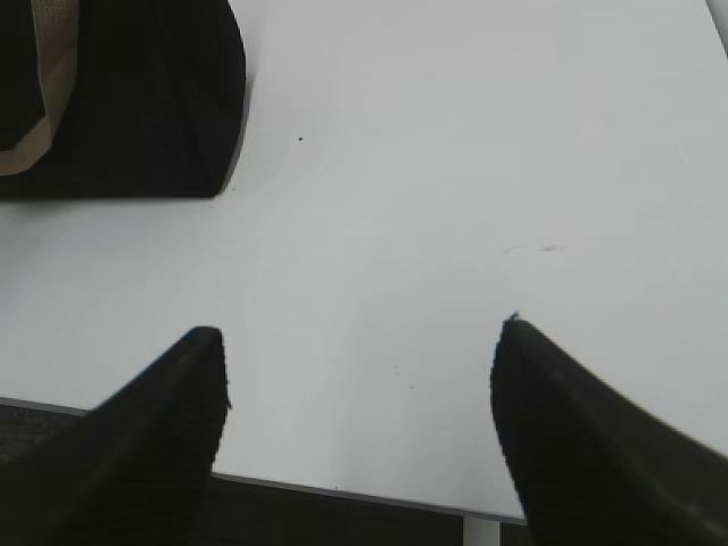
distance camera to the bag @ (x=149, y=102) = 0.36 metres
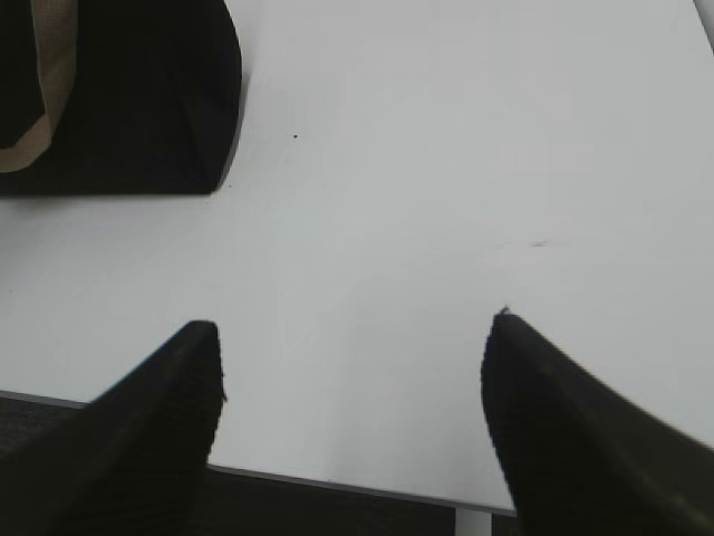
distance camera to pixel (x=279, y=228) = 0.40 metres
